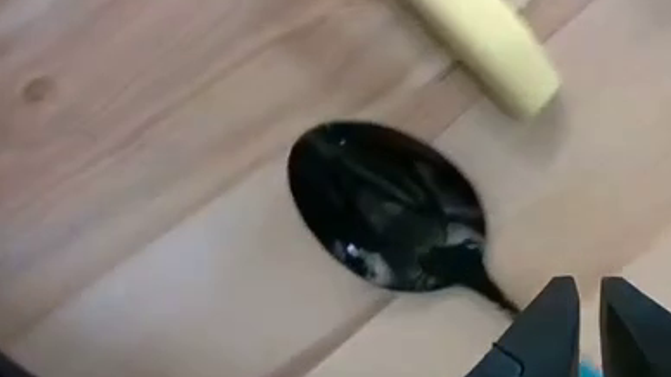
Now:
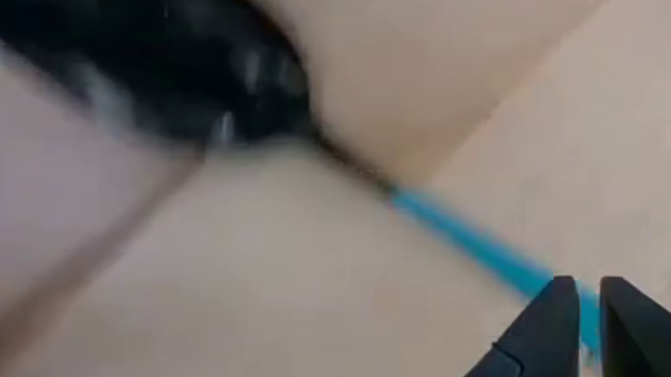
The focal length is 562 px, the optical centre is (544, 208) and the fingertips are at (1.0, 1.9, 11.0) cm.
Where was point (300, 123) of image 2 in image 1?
[473, 277]
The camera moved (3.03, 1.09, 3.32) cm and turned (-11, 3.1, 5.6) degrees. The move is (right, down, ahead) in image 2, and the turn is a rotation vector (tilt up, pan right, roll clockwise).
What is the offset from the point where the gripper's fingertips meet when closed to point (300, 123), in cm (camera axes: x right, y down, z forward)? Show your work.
Match in image 1: (473, 277)
Lens distortion: small
Without the rotation = (473, 277) rotated by (11, -3.1, -5.6) degrees = (444, 177)
Parallax in x = 444 - 300 = 144 px
Pixels from centre = 444 - 544 = -100 px
Depth = (focal length * move right - pixels from centre * move ahead) / parallax = (562 * 3.03 - (-100) * 3.32) / 144 = (1702.86 - (-332)) / 144 = 2034.86 / 144 = 14.1 cm
Right of the camera = (x - centre x) * depth / focal length = (300 - 544) * 14.1 / 562 = -6.1 cm
Down from the camera = (y - centre y) * depth / focal length = (123 - 208) * 14.1 / 562 = -2.1 cm
Offset = (right, down, depth) - fingertips = (-6.1, -2.1, 14.1) - (1.0, 1.9, 11.0) = (-7.1, -4.0, 3.1) cm
Would the fingertips close on that exact spot? no
